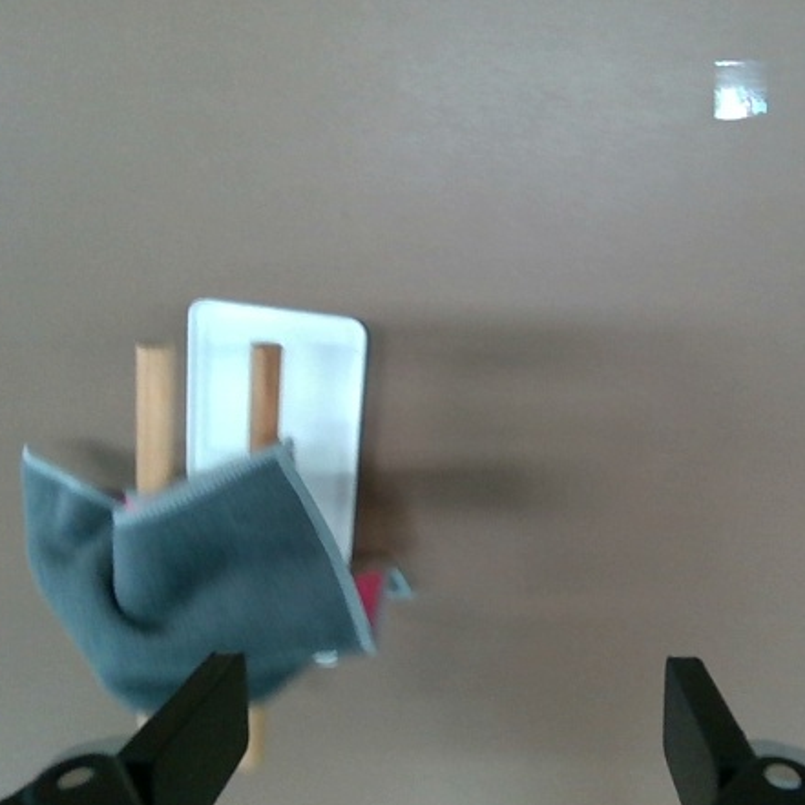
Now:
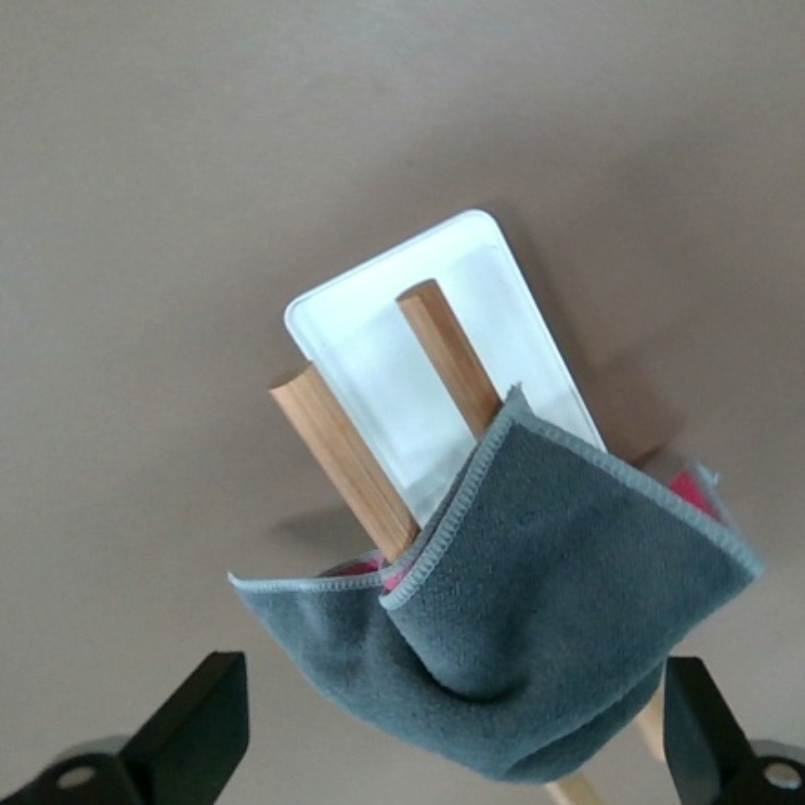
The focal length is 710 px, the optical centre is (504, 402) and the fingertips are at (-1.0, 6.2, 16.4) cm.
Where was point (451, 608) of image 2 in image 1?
[155, 547]
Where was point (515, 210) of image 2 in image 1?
[384, 337]
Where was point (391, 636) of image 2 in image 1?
[105, 548]
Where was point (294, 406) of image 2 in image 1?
[144, 364]
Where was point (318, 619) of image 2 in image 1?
[65, 513]
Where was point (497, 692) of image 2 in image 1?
[146, 622]
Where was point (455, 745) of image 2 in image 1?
[94, 641]
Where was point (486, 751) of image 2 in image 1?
[112, 655]
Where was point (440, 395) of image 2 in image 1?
[243, 415]
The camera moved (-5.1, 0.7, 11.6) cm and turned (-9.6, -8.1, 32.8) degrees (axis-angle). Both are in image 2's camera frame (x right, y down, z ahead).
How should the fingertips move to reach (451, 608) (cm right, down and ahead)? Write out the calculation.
Same point in image 1: (155, 547)
Lens distortion: small
With the camera's turn undone = (155, 547) rotated by (9.6, 8.1, -32.8) degrees = (367, 553)
Parallax in x = 367 - 451 = -84 px
Pixels from centre = 367 - 504 = -137 px
Depth = (focal length × move right - pixels from centre × move ahead) / parallax = (710 × (-5.1) - (-137) × 11.6) / (-84) = (-3621 - (-1589.2)) / (-84) = -2031.8 / (-84) = 24.2 cm
Right of the camera = (x - centre x) × depth / focal length = (451 - 504) × 24.2 / 710 = -1.8 cm
Down from the camera = (y - centre y) × depth / focal length = (608 - 402) × 24.2 / 710 = 7.0 cm
From the fingertips = (right, down, depth) - fingertips = (-1.8, 7.0, 24.2) - (-1.0, 6.2, 16.4) = (-0.8, 0.8, 7.8) cm
Between the fingers? no
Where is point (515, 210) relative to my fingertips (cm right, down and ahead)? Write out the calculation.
Same point in image 1: (384, 337)
Lens distortion: small
With the camera's turn undone = (384, 337) rotated by (9.6, 8.1, -32.8) degrees = (429, 271)
Parallax in x = 429 - 515 = -86 px
Pixels from centre = 429 - 504 = -75 px
Depth = (focal length × move right - pixels from centre × move ahead) / parallax = (710 × (-5.1) - (-75) × 11.6) / (-86) = (-3621 - (-870)) / (-86) = -2751 / (-86) = 32.0 cm
Right of the camera = (x - centre x) × depth / focal length = (515 - 504) × 32.0 / 710 = 0.5 cm
Down from the camera = (y - centre y) × depth / focal length = (210 - 402) × 32.0 / 710 = -8.7 cm
From the fingertips = (right, down, depth) - fingertips = (0.5, -8.7, 32.0) - (-1.0, 6.2, 16.4) = (1.5, -14.9, 15.6) cm
Between the fingers? no
